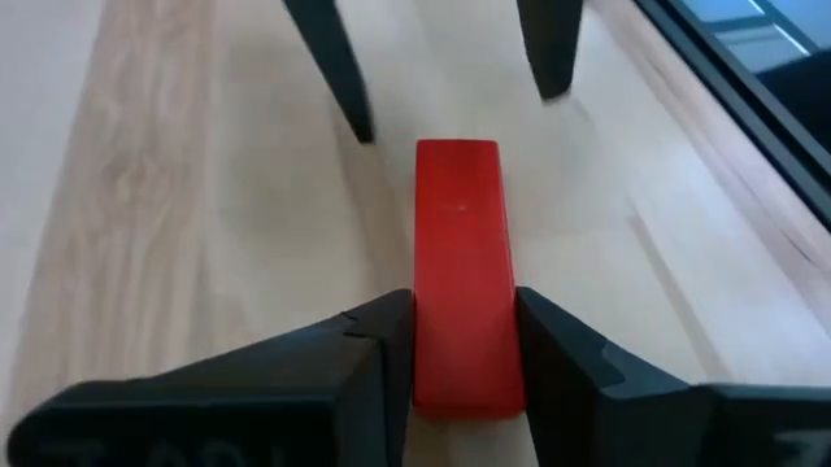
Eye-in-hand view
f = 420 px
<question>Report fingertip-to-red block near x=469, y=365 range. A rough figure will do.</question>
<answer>2 centimetres</answer>
